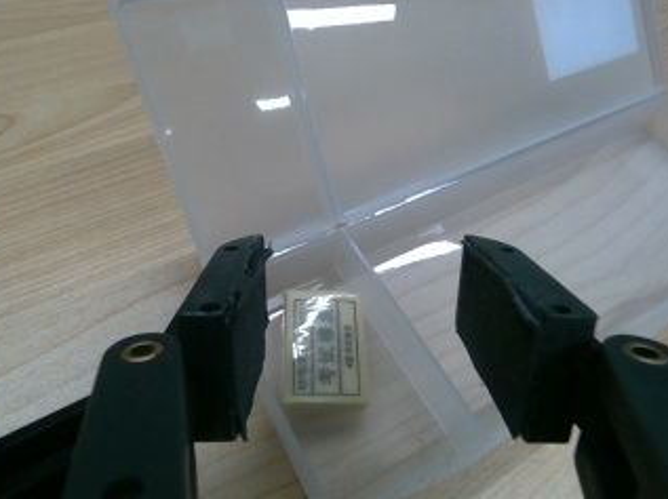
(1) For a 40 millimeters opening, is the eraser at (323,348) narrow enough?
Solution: yes
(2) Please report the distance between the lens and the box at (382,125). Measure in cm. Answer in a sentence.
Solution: From where the picture was taken, the box at (382,125) is about 14 centimeters away.
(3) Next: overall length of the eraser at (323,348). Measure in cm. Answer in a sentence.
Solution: Taking its longest dimension, the eraser at (323,348) measures about 3 centimeters.
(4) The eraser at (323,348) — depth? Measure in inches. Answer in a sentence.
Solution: Seen from the camera, the eraser at (323,348) lies at a depth of 5 inches.
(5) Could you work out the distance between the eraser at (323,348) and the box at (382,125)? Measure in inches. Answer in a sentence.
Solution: The vector from the eraser at (323,348) to the box at (382,125) has a length of 3 inches.
